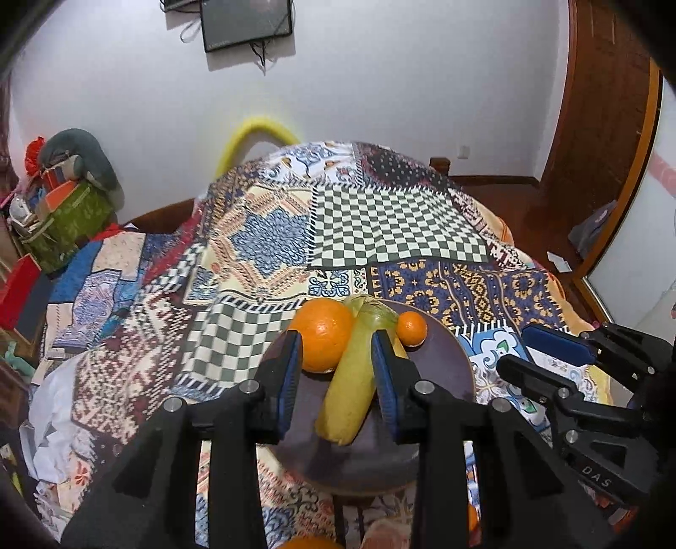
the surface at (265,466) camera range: 162 mm.
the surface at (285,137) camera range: 1164 mm.
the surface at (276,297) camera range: 308 mm.
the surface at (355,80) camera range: 1021 mm.
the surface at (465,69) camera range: 998 mm.
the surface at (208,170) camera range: 1190 mm.
